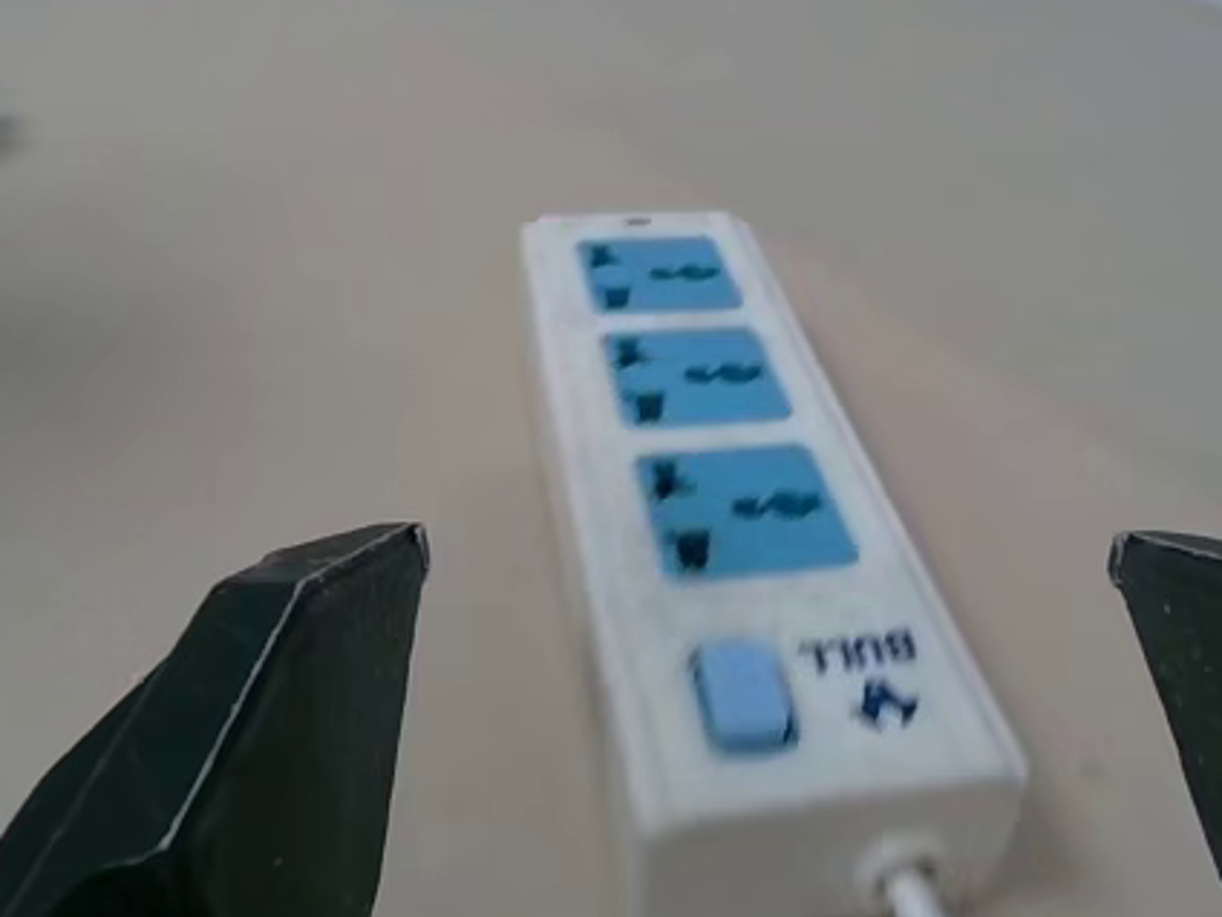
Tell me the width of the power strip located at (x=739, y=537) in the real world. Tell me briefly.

About 5.5 centimeters, judging by the image.

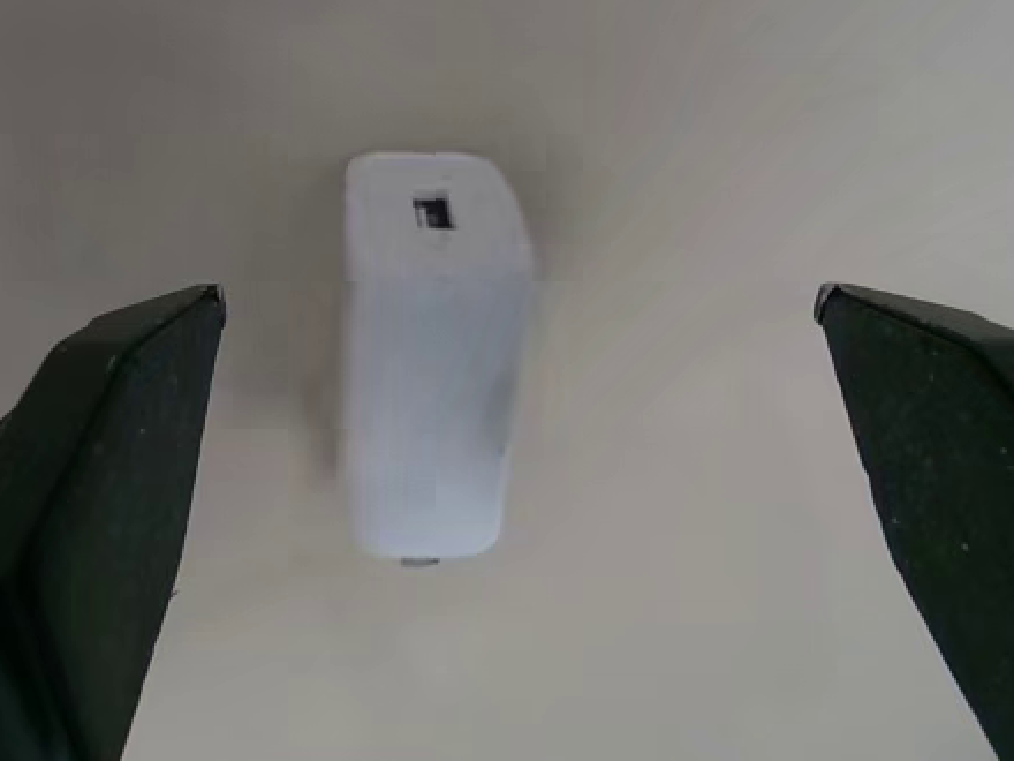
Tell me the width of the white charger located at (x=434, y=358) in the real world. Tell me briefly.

About 2.1 centimeters, judging by the image.

